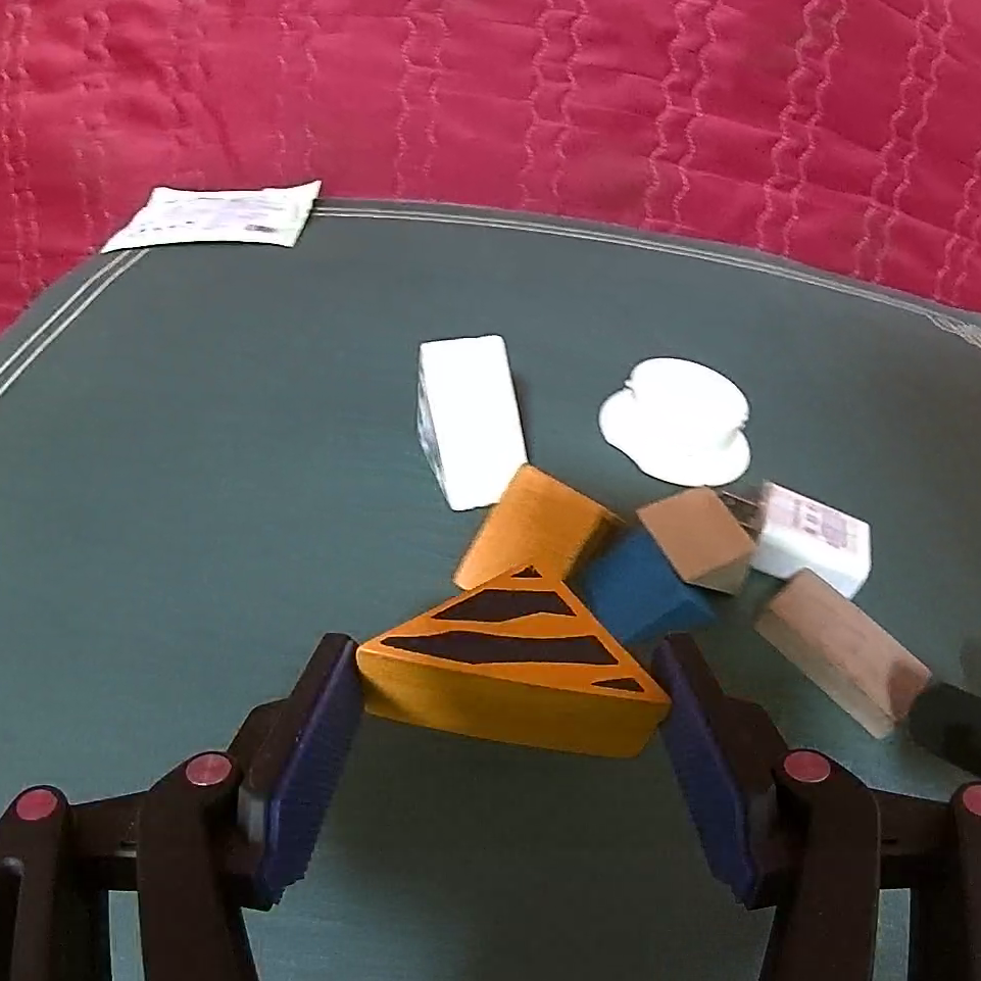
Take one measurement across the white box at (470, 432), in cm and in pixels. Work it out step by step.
Real span: about 6.0 cm
Edges: (453, 339), (484, 506)
Apparent span = sqrt((484 - 453)^2 + (506 - 339)^2) = 170 px
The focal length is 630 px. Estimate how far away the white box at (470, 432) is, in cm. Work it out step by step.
Depth = focal length * real span / apparent span = 630 * 6.0 / 170 = 22.2 cm
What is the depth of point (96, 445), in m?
0.22
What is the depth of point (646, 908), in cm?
12.4
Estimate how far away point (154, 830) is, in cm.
5.9
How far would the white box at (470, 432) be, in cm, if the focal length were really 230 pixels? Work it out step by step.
Depth = focal length * real span / apparent span = 230 * 6.0 / 170 = 8.1 cm
